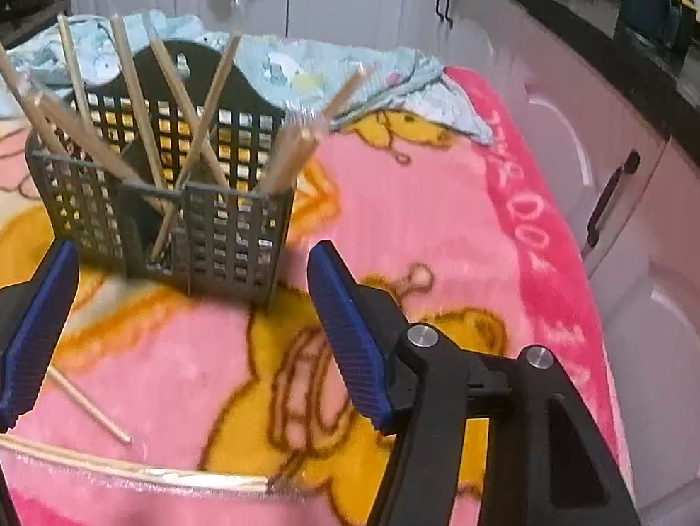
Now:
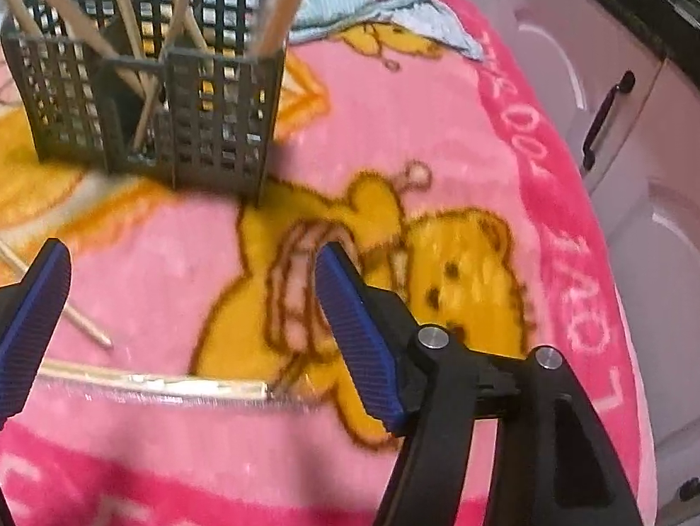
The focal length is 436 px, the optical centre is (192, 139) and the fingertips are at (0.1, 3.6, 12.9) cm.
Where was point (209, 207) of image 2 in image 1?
[221, 315]
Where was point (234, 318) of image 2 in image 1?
[241, 419]
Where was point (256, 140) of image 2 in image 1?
[267, 258]
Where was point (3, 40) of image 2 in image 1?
[26, 145]
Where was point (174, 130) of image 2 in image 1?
[190, 247]
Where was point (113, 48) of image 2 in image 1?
[133, 169]
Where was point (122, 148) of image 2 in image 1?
[140, 257]
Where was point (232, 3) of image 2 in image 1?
[247, 125]
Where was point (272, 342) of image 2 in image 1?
[275, 441]
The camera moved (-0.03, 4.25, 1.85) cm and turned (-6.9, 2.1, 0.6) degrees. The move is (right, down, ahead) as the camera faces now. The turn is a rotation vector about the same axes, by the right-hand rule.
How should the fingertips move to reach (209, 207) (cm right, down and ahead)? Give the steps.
Match in image 1: (221, 315)
Lens distortion: too large to triangulate
Estimated depth ≈ 28.3 cm
Right of the camera = (x - centre x) × depth / focal length = (209 - 192) × 28.3 / 436 = 1.1 cm
Down from the camera = (y - centre y) × depth / focal length = (207 - 139) × 28.3 / 436 = 4.4 cm
From the fingertips = (right, down, depth) - fingertips = (1.1, 4.4, 28.3) - (0.1, 3.6, 12.9) = (1.0, 0.8, 15.4) cm
Would the fingertips close on that exact spot? no
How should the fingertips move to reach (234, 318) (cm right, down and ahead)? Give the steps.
Match in image 1: (241, 419)
Lens distortion: too large to triangulate
Estimated depth ≈ 22.2 cm
Right of the camera ≈ 2.3 cm
Down from the camera ≈ 9.7 cm
From the fingertips = (right, down, depth) - fingertips = (2.3, 9.7, 22.2) - (0.1, 3.6, 12.9) = (2.2, 6.1, 9.3) cm
Would the fingertips close on that exact spot? no
